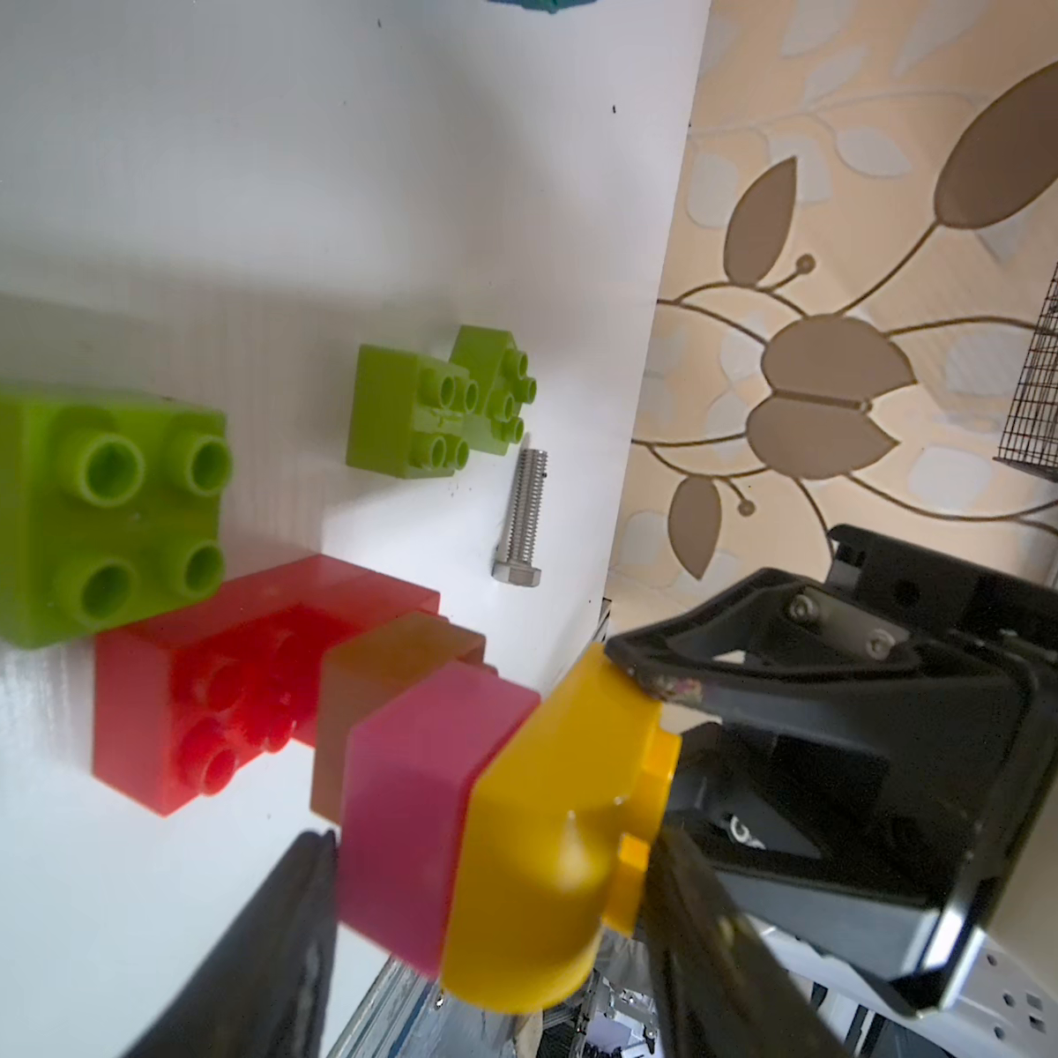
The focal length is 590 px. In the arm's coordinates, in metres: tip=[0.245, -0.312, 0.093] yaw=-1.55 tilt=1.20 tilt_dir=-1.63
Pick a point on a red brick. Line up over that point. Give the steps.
Red brick: pixel (189, 705)
Where the gripper would land: (235, 759)
Offset right in the image ≈ -0.003 m
Offset up in the image ≈ 0.015 m
Image right, in the arm's axes = (cos(yaw), sin(yaw)) = (cos(-1.55), sin(-1.55)) = (0.021, -1.000)
Image up, in the arm's axes = (-sin(yaw), cos(yaw)) = (1.000, 0.021)
Move = offset right × image right + offset up × image up = -0.003 × (0.021, -1.000) + 0.015 × (1.000, 0.021) = (0.015, 0.003) m
New position = tip + move = (0.245, -0.312) + (0.015, 0.003) = (0.260, -0.309) m
Length of the move = √(0.015² + 0.003²) = 0.015 m
Lined up already (within 0.02 m)? 0.015 < 0.02, so yes
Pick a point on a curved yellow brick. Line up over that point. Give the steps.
Curved yellow brick: pixel (555, 823)
Where the gripper would land: (235, 759)
Offset right in the image ≈ -0.003 m
Offset up in the image ≈ 0.020 m (as if seen from straight overhead; perspective puts the point's pixel below the landing spot)
Image right, in the arm's axes = (cos(yaw), sin(yaw)) = (cos(-1.55), sin(-1.55)) = (0.021, -1.000)
Image up, in the arm's axes = (-sin(yaw), cos(yaw)) = (1.000, 0.021)
Move = offset right × image right + offset up × image up = -0.003 × (0.021, -1.000) + 0.020 × (1.000, 0.021) = (0.020, 0.003) m
New position = tip + move = (0.245, -0.312) + (0.020, 0.003) = (0.265, -0.309) m
Length of the move = √(0.020² + 0.003²) = 0.02022 m
Lined up already (within 0.02 m)? 0.02022 ≥ 0.02, so no
